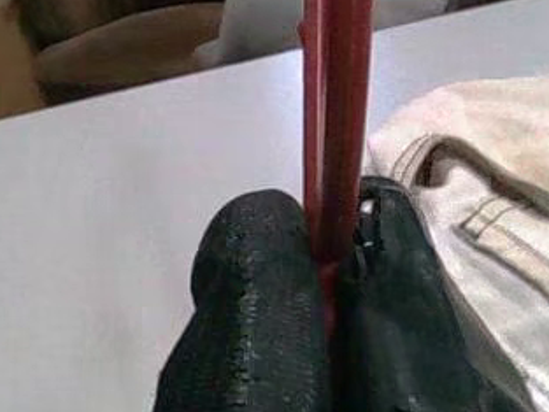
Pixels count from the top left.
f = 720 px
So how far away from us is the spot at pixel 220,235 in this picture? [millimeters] 81 mm
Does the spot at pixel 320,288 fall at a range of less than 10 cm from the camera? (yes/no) yes
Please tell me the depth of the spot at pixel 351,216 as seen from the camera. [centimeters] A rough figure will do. 8 cm
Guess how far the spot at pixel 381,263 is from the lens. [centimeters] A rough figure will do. 8 cm
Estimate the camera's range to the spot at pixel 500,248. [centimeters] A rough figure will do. 24 cm
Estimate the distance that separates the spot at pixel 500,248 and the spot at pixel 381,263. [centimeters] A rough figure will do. 18 cm
